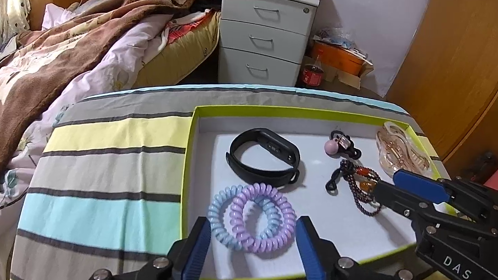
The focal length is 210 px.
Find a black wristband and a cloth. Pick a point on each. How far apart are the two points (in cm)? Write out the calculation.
Black wristband: pixel (279, 146), depth ≈ 19.2 cm
Cloth: pixel (117, 146), depth ≈ 19.0 cm
Offset in the image plane ≈ 16.5 cm
Depth offset = 19.2 - 19.0 = 0.2 cm
Distance = √(offset in the image plane² + depth offset²) = √(16.5² + 0.2²) = 16.5 cm
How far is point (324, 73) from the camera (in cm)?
99.2
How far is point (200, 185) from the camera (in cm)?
17.3
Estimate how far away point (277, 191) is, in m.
0.165
